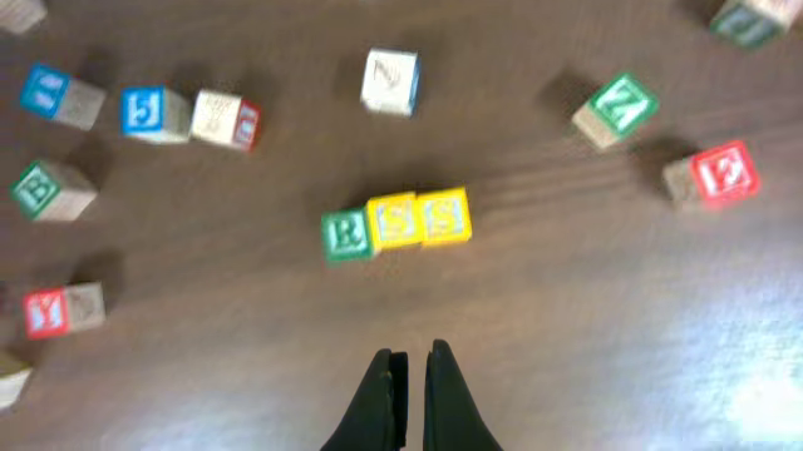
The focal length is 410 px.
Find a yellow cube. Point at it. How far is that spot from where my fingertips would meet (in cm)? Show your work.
Where the fingertips would meet: at (398, 370), depth ≈ 9.5 cm
Yellow cube: at (442, 208), depth ≈ 25.0 cm
Forward = object depth − fingertip depth = 25.0 − 9.5 = 15.5 cm
Right of the fingertips ≈ 2.5 cm
Down from the fingertips ≈ -4.5 cm
Straight-line distance = √(forward² + right² + down²) = √(15.5² + 2.5² + (-4.5)²) = 16.3 cm
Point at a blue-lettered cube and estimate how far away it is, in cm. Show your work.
Position in the image: (154, 110)
Edge pixels: (156, 87), (156, 143)
Span in pixels = 143 − 87 = 56 px
Physical span ≈ 4.0 cm
Depth = focal length × physical span ÷ span in pixels = 410 × 4.0 ÷ 56 = 29.3 cm
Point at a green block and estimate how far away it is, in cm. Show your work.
Position in the image: (344, 224)
Edge pixels: (322, 240), (370, 232)
Span in pixels = √((370 − 322)² + (240 − 232)²) = 49 px
Physical span ≈ 3.0 cm
Depth = focal length × physical span ÷ span in pixels = 410 × 3.0 ÷ 49 = 25.1 cm
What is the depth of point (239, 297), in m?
0.294
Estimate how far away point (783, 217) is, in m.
0.256
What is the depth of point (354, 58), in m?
0.290
